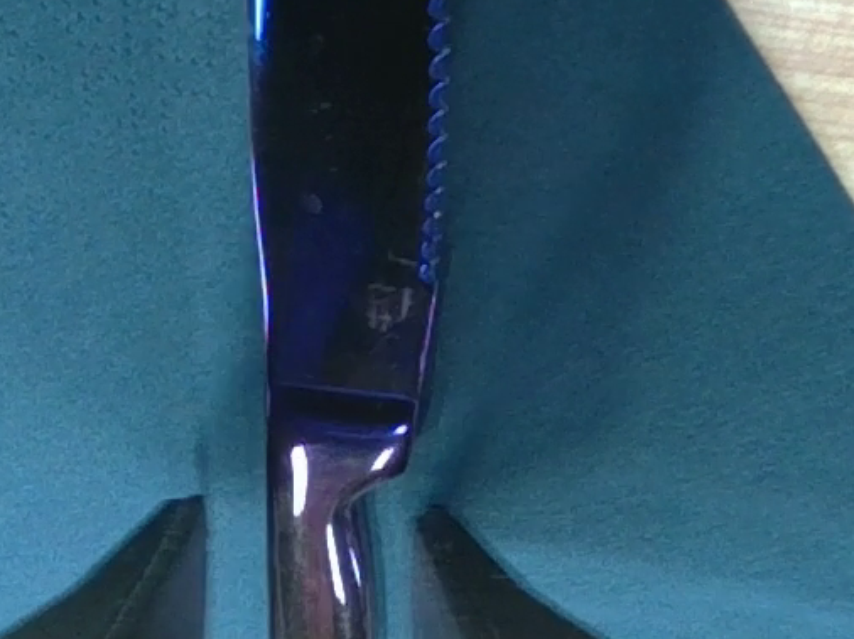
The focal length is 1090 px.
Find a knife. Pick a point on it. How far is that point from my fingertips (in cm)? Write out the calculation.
Where the fingertips would meet: at (302, 524), depth: about 14.9 cm
Knife: at (343, 176), depth: about 11.0 cm
Ahead = object depth - fingertip depth = 11.0 - 14.9 = -3.9 cm
Right of the fingertips: about 0.4 cm
Down from the fingertips: about -4.0 cm
Distance = sqrt(ahead^2 + right^2 + down^2) = sqrt((-3.9)^2 + 0.4^2 + (-4.0)^2) = 5.6 cm
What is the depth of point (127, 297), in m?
0.134
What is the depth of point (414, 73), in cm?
10.1
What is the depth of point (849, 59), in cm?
9.7
